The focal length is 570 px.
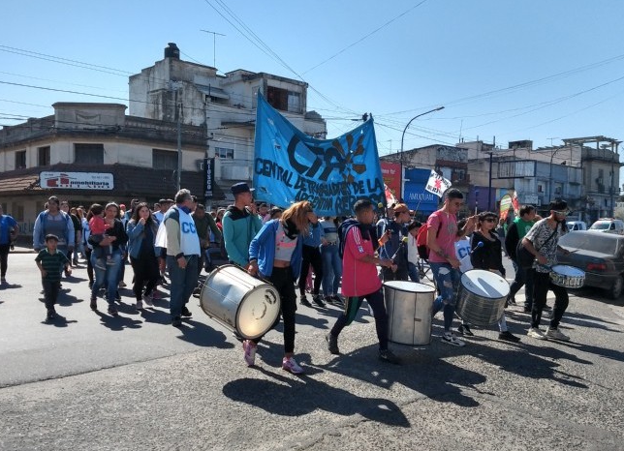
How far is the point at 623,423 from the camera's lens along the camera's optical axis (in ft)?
15.7

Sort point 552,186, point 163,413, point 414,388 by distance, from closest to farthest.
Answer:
point 163,413 → point 414,388 → point 552,186

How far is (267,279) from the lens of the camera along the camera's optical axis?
233 inches

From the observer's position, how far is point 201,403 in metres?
4.78

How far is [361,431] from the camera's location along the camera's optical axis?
4.31 m

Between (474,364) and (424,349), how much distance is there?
27.5 inches

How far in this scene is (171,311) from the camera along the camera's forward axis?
7833 mm

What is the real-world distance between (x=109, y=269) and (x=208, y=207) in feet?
94.7

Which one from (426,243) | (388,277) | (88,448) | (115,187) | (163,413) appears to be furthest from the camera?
(115,187)

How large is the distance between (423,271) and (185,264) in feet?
31.9

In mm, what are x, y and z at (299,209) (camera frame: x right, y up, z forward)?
(-127, 165, 5918)

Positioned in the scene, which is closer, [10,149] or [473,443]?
[473,443]

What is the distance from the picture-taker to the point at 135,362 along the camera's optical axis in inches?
234

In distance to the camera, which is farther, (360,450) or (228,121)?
(228,121)

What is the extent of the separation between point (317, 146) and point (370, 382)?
4.93 metres

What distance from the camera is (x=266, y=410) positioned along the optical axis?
15.3 ft

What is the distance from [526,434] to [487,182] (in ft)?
220

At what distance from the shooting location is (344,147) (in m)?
9.86

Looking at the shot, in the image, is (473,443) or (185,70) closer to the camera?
(473,443)

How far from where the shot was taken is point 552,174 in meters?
69.2

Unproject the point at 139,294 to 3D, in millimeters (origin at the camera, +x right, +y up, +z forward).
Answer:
(-2800, -1121, 9168)

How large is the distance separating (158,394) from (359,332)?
11.8 feet

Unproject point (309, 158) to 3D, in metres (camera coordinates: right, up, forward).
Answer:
(-0.04, 1.10, 9.36)
